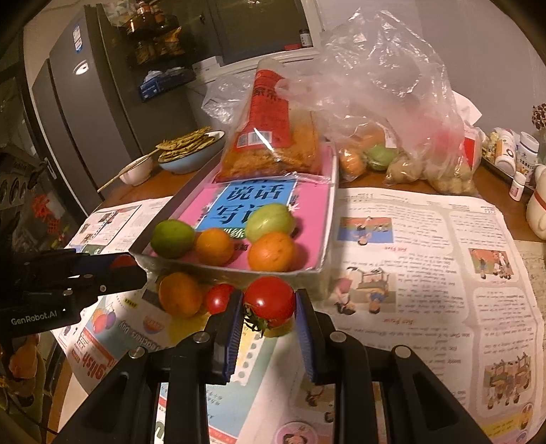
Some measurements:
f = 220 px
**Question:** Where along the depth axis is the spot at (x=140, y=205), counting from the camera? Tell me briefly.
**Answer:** The camera sees the spot at (x=140, y=205) at a depth of 40.9 cm.

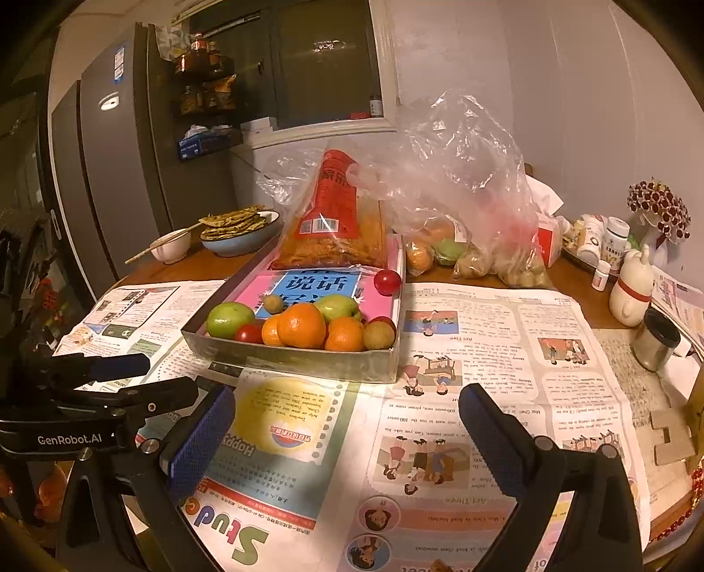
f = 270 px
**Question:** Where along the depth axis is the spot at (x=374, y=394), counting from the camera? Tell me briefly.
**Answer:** The camera sees the spot at (x=374, y=394) at a depth of 21.4 cm.

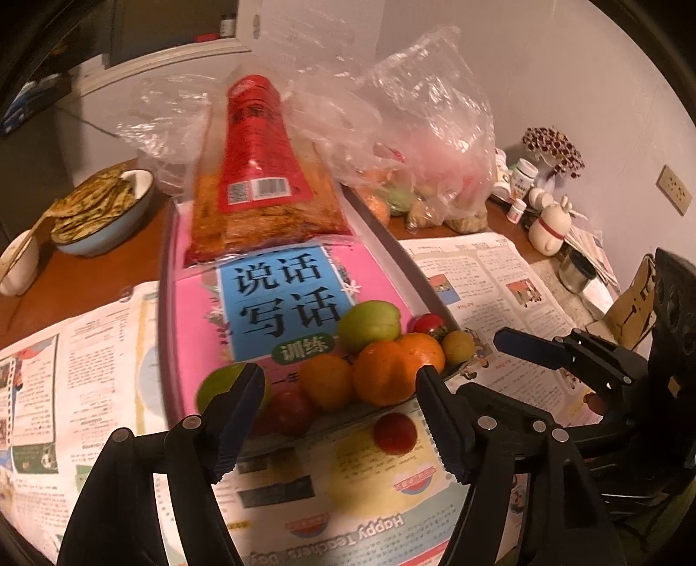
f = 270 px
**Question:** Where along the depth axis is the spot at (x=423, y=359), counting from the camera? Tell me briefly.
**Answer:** The camera sees the spot at (x=423, y=359) at a depth of 17.5 cm.

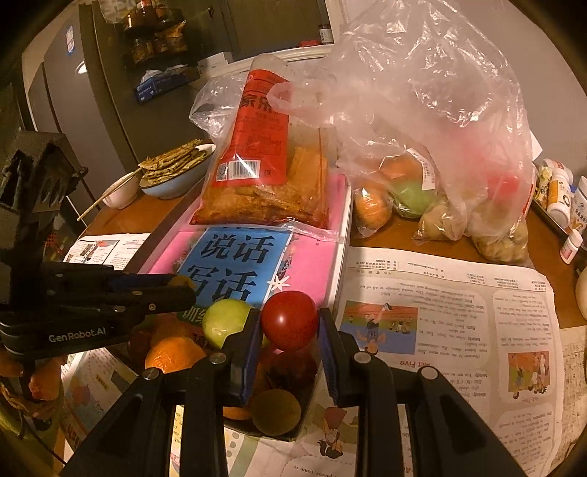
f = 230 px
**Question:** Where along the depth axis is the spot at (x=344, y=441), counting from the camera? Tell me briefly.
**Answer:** The camera sees the spot at (x=344, y=441) at a depth of 10.6 cm.

